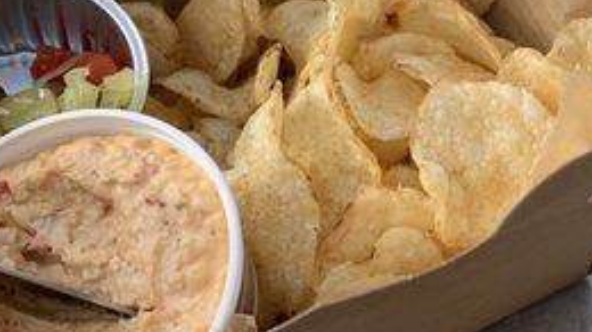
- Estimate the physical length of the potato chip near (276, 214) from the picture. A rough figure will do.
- 0.06 m
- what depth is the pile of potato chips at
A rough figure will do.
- 0.53 m
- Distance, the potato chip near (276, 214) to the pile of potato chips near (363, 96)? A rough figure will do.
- 0.05 m
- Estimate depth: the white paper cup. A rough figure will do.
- 0.52 m
